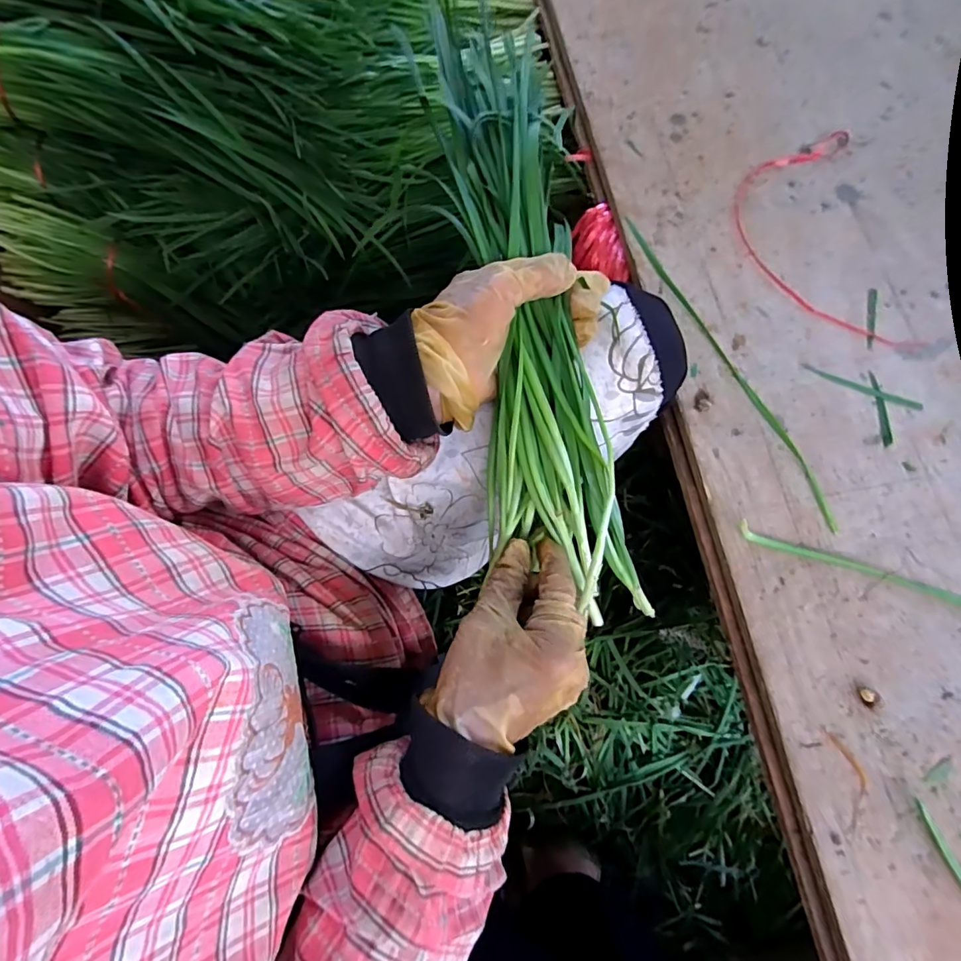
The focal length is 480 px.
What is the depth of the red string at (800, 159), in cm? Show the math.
Opposite edges: (830, 133), (915, 356)
Real span ~ 20.5 cm
Span in the image = sqrt((915 - 830)**2 + (356 - 133)**2) = 239 px
Depth = focal length * real span / span in the image = 480 * 20.5 / 239 = 41.2 cm
